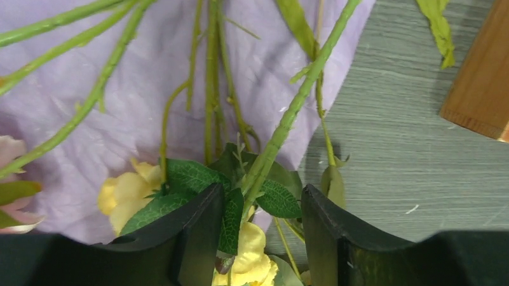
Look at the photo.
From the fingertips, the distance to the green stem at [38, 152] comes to 13 centimetres.
